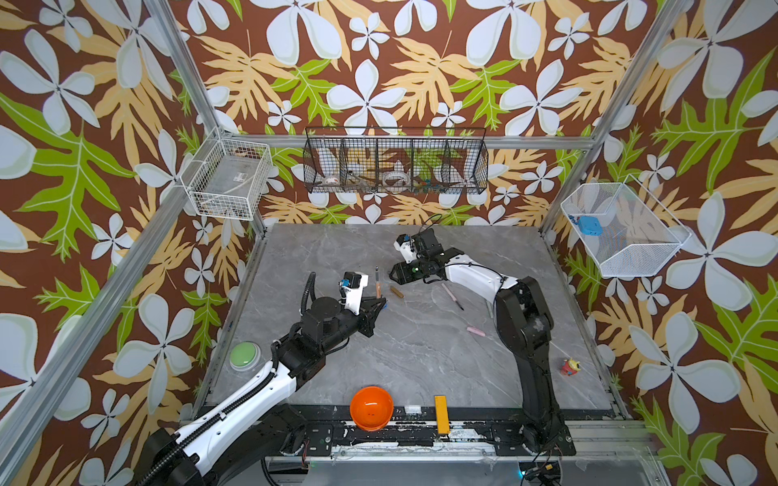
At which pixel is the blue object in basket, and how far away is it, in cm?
(588, 224), 87.4 cm
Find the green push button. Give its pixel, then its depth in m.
(243, 354), 0.881 m
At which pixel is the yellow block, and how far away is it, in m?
(441, 403), 0.803 m
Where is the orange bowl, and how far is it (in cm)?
(371, 408), 78.4 cm
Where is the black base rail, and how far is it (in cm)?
(336, 426), 78.2 cm
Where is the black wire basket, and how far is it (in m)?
(387, 159), 0.988 m
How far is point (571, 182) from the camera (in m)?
1.066
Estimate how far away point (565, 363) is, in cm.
82.8
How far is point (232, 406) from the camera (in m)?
0.465
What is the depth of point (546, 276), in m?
1.085
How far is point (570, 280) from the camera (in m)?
1.108
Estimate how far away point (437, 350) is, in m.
0.910
